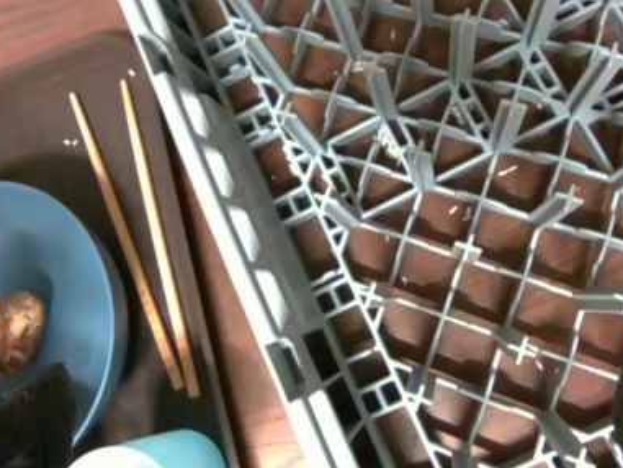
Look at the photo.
Q: What's the distance from my viewpoint to the surface at (558, 378)? Roughly is fine.
A: 31 cm
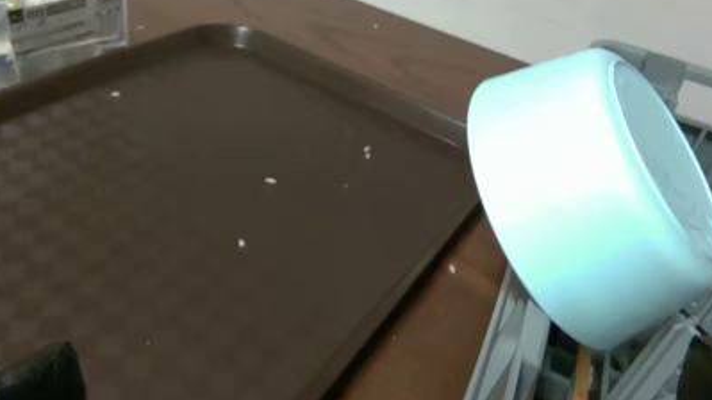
Q: What's the distance from my viewpoint to the surface at (99, 38)? Roughly is fine.
A: 44 cm
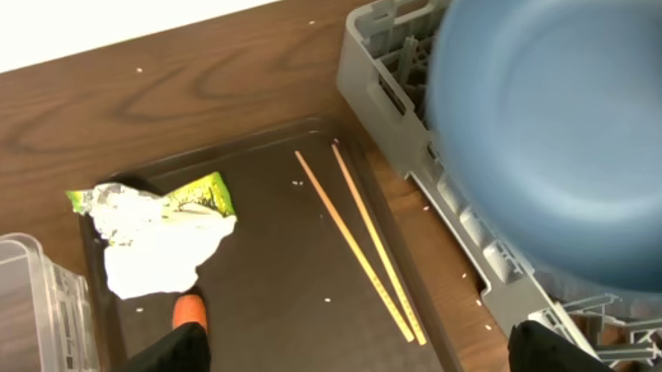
Q: What's the distance from my viewpoint to the surface at (587, 366)? Roughly is fine.
A: 7 cm
